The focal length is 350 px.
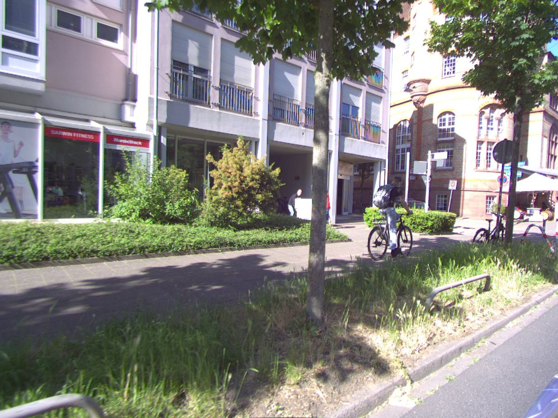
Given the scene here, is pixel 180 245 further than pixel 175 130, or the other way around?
pixel 175 130

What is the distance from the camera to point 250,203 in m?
8.26

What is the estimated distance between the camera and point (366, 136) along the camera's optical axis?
17.4m

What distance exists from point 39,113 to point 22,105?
0.44 m

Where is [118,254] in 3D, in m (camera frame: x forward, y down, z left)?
(6.08, 0.76, 2.78)

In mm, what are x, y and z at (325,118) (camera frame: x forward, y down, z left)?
(3262, -829, -446)

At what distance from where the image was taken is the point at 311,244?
8820 mm

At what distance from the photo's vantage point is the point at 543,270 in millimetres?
6440

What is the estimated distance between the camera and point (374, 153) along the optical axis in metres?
17.7

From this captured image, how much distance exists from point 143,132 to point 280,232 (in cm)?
529

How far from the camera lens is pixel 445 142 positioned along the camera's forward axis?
30176 millimetres

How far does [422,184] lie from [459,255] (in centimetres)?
2847

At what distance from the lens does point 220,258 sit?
6589 millimetres

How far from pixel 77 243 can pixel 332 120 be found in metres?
4.80

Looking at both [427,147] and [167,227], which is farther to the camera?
[427,147]

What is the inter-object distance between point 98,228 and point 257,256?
3062 mm

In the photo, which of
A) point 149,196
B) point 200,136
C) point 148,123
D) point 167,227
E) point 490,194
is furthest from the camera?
point 490,194

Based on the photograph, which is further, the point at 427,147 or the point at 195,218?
the point at 427,147

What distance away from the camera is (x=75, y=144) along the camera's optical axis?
17.0 metres

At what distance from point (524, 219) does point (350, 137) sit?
1698 cm

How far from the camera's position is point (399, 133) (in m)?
35.0

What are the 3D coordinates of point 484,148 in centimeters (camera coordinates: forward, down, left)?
(2869, -487, -1736)

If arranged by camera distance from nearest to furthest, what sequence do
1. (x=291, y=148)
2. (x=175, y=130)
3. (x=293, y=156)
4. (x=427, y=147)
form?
(x=175, y=130)
(x=291, y=148)
(x=293, y=156)
(x=427, y=147)
